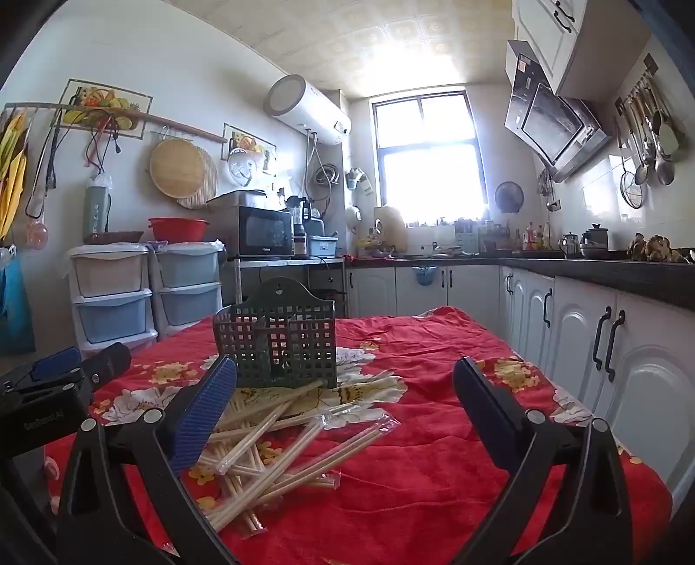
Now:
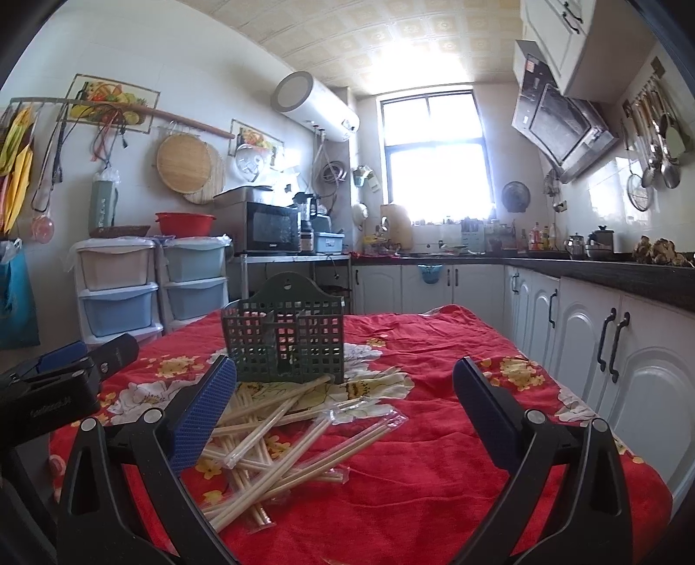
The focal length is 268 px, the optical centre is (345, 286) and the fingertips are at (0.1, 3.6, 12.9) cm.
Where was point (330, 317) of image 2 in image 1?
[321, 321]
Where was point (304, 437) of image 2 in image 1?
[296, 442]
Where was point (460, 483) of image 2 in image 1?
[453, 488]
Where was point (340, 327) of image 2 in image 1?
[332, 332]
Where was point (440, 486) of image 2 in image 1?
[433, 490]
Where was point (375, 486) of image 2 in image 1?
[368, 492]
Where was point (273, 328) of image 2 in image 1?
[265, 334]
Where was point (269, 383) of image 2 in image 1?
[262, 388]
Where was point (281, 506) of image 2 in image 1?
[273, 511]
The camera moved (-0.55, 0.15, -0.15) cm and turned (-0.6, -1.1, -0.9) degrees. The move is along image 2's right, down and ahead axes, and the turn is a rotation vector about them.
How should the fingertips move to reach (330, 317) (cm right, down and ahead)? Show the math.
Match in image 1: (321, 321)
Lens distortion: small
Without the rotation = (321, 321) rotated by (0.6, 1.1, 0.9) degrees = (326, 318)
Shift in x = 326 − 330 = -4 px, too small to triangulate
Depth by eye ≈ 34.8 cm
Right of the camera = (x − centre x) × depth / focal length = (330 − 345) × 34.8 / 268 = -1.9 cm
Down from the camera = (y − centre y) × depth / focal length = (317 − 286) × 34.8 / 268 = 4.0 cm
From the fingertips = (right, down, depth) − fingertips = (-1.9, 4.0, 34.8) − (0.1, 3.6, 12.9) = (-2.0, 0.4, 21.9) cm
Between the fingers? no
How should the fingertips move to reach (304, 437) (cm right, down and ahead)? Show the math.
Match in image 1: (296, 442)
Lens distortion: too large to triangulate
Depth by eye ≈ 21.3 cm
Right of the camera ≈ -3.7 cm
Down from the camera ≈ 13.8 cm
From the fingertips = (right, down, depth) − fingertips = (-3.7, 13.8, 21.3) − (0.1, 3.6, 12.9) = (-3.8, 10.2, 8.4) cm
Between the fingers? no
